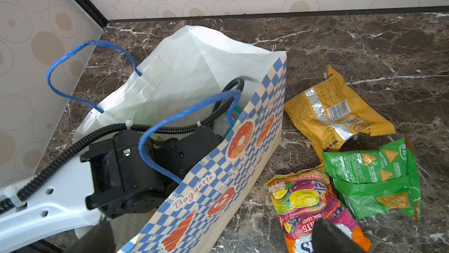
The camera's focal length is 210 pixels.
With the green packet at [372, 180] held fixed, is a leftward move what the gripper needs to line up with it? -> No.
How should the gripper move laterally to back off from the yellow packet at [334, 109]: to the right or to the left? -> Left.
For reaching the green packet at [372, 180], does the yellow packet at [334, 109] go up or down in the picture? -> Down.
